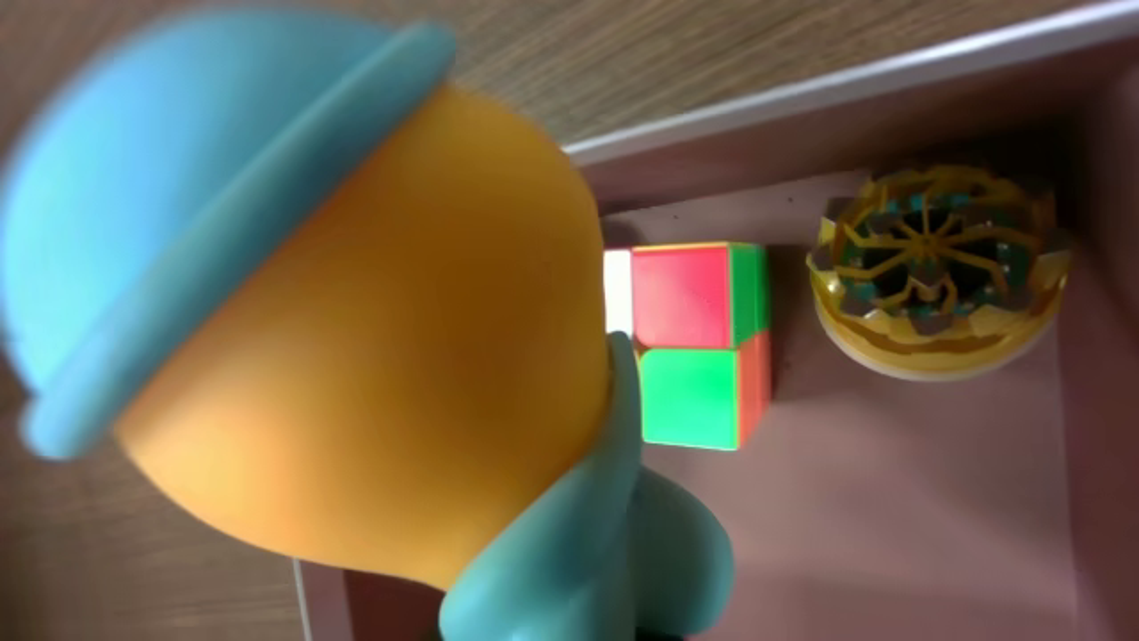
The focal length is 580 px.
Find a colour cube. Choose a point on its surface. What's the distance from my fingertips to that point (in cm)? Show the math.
Where the fingertips would meet: at (562, 530), depth ≈ 9.5 cm
Colour cube: at (686, 291), depth ≈ 13.8 cm
Ahead = object depth - fingertip depth = 13.8 - 9.5 = 4.3 cm
Right of the fingertips ≈ 2.9 cm
Down from the fingertips ≈ -4.1 cm
Distance = √(ahead² + right² + down²) = √(4.3² + 2.9² + (-4.1)²) = 6.6 cm
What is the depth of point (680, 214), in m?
0.187
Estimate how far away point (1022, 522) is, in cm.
15.0
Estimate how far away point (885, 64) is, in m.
0.085
